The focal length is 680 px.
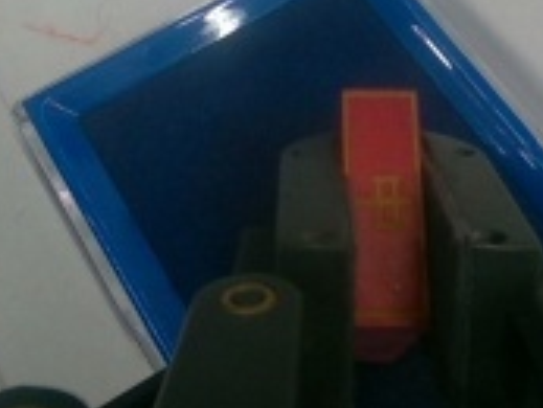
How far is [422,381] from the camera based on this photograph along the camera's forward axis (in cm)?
11.1

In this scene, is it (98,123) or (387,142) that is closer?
(387,142)

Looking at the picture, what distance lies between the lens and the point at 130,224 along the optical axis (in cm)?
13.2

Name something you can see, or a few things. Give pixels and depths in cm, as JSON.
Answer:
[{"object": "blue-lined tray", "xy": [171, 139], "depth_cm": 13.7}, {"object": "small flat red block", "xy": [381, 208], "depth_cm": 9.2}]

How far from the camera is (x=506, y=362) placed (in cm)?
7.7

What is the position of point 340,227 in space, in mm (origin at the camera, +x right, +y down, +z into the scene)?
(8, 3, 81)

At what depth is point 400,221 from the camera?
0.091 meters

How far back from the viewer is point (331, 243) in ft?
0.259

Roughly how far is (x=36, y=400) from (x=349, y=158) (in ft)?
0.165

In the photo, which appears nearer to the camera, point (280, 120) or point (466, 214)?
point (466, 214)

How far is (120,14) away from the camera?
0.165 m

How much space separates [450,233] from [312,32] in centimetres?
7.7

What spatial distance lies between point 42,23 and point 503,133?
0.363 ft

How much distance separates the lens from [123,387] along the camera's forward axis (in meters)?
0.138

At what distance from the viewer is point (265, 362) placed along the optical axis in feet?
0.209

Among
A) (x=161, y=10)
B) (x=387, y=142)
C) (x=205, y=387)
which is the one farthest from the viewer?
(x=161, y=10)

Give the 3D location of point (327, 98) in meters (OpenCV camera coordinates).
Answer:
(0.012, -0.022, 0.138)

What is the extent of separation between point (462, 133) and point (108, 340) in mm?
82
